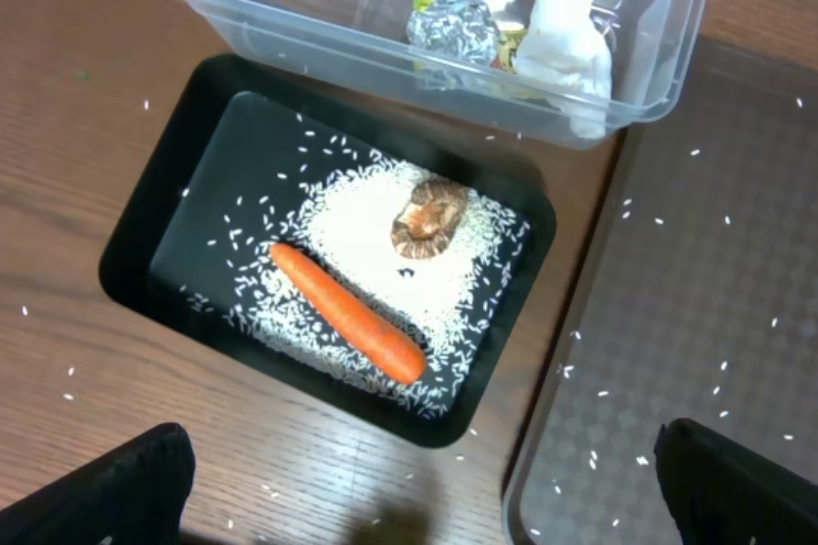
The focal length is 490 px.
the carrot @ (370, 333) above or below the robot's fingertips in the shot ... Above.
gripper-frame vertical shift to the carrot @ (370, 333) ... 11.3cm down.
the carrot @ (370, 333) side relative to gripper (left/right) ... Left.
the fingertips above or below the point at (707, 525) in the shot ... Above.
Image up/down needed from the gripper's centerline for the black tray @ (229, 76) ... Up.
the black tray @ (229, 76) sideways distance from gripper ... 14.7cm left.
